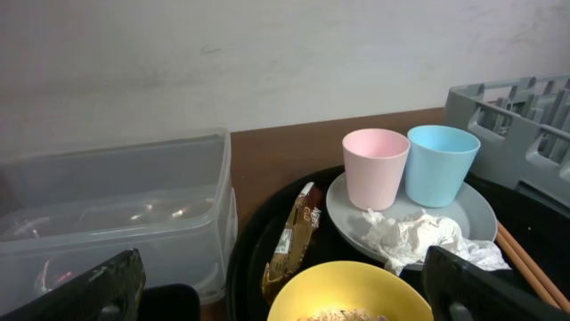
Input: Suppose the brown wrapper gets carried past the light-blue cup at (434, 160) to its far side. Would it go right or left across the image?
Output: Right
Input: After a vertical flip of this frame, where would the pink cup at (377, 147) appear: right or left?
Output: Right
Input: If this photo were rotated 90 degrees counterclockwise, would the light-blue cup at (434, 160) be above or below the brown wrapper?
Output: Above
